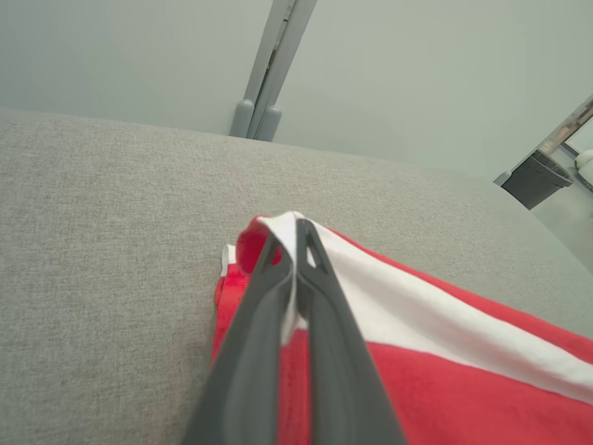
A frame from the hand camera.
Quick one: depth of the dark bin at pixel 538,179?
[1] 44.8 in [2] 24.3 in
1
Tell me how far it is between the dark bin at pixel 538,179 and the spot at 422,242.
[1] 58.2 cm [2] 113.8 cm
2
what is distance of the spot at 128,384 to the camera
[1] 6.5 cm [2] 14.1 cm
2
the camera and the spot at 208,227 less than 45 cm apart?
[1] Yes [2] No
1
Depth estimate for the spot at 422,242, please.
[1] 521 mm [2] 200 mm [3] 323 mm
3
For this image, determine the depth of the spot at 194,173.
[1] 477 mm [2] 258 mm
2
